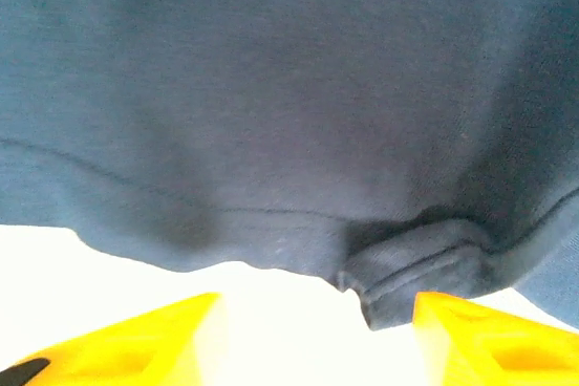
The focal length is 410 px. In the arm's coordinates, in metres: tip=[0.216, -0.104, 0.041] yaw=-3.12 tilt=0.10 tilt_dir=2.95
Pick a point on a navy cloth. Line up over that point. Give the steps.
Navy cloth: at (384, 100)
Spot straight below the gripper: (310, 242)
Offset right in the image ~ 0.018 m
Offset up in the image ~ 0.041 m
Image right, in the arm's axes = (cos(yaw), sin(yaw)) = (cos(-3.12), sin(-3.12)) = (-1.000, -0.022)
Image up, in the arm's axes = (-sin(yaw), cos(yaw)) = (0.022, -1.000)
Move = offset right * image right + offset up * image up = 0.018 * (-1.000, -0.022) + 0.041 * (0.022, -1.000) = (-0.017, -0.041) m
Target = tip + move = (0.216, -0.104) + (-0.017, -0.041) = (0.199, -0.145) m
Distance to move = sqrt((-0.017)**2 + (-0.041)**2) = 0.044 m
Lined up before moving (within 0.02 m)? 0.044 >= 0.02, so no
